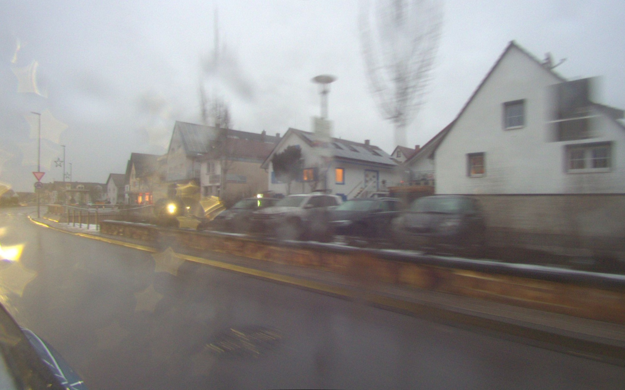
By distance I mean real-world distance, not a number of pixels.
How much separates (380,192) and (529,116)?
17294 millimetres

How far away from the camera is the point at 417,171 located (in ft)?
119

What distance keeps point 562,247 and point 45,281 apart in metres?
33.6

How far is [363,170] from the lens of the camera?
30879 mm

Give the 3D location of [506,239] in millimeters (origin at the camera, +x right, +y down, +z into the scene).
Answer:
(2915, 649, 4749)

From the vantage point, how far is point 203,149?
4611cm

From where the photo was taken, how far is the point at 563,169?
49.7 ft

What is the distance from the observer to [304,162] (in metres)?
28.9

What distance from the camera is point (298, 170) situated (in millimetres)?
27922

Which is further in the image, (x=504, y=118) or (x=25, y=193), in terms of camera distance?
(x=25, y=193)

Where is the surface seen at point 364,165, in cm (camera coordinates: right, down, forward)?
(522, -250, 2979)

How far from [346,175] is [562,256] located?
2495 cm

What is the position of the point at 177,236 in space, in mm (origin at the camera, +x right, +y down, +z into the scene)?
(-3838, 1212, 9560)

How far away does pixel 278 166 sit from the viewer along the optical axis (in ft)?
90.9

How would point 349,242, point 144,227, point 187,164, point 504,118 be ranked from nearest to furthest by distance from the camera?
point 349,242 < point 144,227 < point 504,118 < point 187,164

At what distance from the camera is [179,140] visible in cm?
4640

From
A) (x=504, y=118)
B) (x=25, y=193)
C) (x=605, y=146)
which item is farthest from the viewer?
(x=25, y=193)

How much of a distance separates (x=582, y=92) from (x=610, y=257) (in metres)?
2.82

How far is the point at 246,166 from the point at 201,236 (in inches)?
1247

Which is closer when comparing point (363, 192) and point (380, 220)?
point (380, 220)

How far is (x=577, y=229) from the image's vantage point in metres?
4.26

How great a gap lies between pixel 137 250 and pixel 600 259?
10516 mm

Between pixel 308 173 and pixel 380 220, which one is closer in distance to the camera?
pixel 380 220
